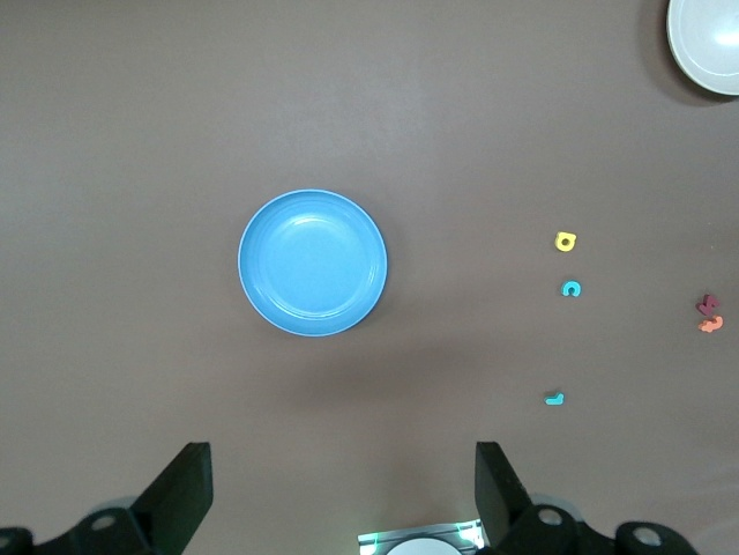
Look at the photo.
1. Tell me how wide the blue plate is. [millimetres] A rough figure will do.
197 mm.
